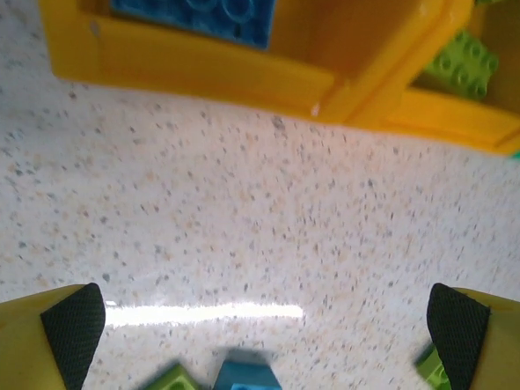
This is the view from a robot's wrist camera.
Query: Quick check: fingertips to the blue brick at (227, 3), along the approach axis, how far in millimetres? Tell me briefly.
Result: Still 90 millimeters.
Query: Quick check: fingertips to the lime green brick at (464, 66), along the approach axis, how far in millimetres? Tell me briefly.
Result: Still 132 millimeters.
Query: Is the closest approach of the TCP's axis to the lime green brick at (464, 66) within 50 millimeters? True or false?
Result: False.
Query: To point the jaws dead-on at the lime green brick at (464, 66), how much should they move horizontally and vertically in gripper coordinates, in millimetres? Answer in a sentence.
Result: To line the gripper up with the lime green brick at (464, 66) in its own frame, it should move 110 millimeters right and 42 millimeters up.
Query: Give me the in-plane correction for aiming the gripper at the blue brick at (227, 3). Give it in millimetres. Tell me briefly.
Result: 17 millimeters left and 73 millimeters up, then it's aligned.
